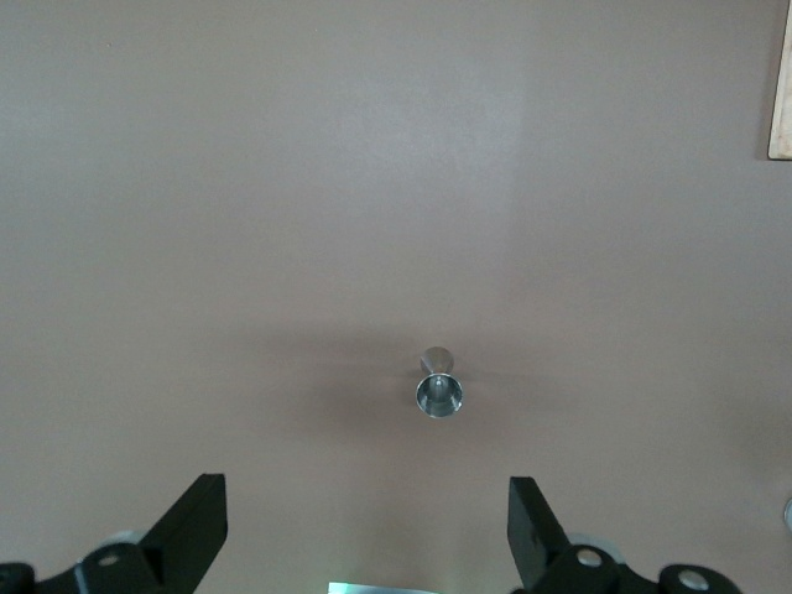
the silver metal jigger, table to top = 0.097 m
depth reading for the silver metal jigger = 0.518 m
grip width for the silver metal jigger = 0.040 m
